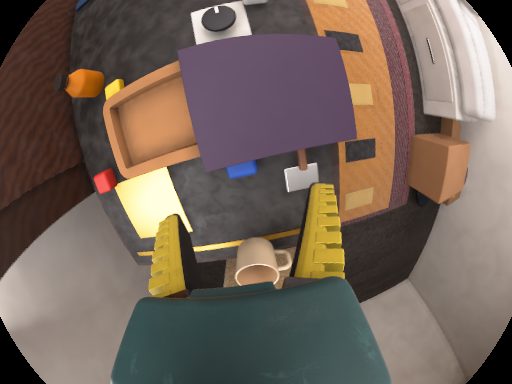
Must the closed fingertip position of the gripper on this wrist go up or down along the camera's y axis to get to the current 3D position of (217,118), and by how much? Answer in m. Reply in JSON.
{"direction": "up", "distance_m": 0.131}

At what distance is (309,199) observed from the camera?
111 millimetres

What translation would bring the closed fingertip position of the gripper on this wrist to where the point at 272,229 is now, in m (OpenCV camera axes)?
(0.050, 0.075, 0.276)

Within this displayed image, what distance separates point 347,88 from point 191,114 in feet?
0.950

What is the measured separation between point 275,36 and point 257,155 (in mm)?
220

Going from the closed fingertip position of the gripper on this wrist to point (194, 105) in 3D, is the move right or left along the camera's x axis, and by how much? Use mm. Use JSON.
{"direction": "left", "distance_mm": 86}

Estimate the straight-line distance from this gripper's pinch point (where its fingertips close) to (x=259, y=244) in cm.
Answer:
27.7

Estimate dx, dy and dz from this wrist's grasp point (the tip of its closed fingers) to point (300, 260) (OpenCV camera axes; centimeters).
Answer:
(2.8, 1.1, -7.2)

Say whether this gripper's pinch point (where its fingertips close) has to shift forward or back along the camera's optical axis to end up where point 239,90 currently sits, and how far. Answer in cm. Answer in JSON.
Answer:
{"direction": "forward", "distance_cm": 9.5}

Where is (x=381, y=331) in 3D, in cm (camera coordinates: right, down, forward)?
(200.4, 222.7, 155.0)

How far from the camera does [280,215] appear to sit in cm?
39.9

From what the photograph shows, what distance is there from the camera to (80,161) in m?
0.299

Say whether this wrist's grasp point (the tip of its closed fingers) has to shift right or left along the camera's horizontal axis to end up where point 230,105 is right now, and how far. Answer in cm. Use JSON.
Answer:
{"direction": "left", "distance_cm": 3.0}

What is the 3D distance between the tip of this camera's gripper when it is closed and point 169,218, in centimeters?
6.3

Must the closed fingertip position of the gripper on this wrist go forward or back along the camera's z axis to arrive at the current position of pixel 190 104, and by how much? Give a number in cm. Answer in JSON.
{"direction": "forward", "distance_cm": 8.9}

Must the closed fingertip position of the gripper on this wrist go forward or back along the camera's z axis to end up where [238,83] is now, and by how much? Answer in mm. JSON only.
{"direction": "forward", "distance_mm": 91}

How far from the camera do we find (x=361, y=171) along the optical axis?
1.178 m

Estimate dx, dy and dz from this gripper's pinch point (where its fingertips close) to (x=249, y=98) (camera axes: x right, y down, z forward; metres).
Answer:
(-0.001, -0.164, 0.102)

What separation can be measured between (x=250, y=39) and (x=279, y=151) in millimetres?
205

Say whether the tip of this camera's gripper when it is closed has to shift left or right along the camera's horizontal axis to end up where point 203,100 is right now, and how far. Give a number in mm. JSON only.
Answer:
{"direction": "left", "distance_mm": 72}
